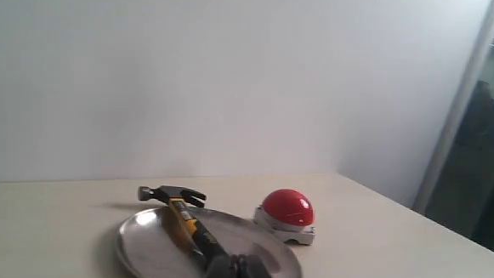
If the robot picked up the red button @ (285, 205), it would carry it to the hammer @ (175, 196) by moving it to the left in the frame.
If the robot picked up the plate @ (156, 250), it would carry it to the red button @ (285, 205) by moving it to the right in the frame.
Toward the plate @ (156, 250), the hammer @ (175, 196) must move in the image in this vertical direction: down.
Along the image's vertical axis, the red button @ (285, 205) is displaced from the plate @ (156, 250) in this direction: up.
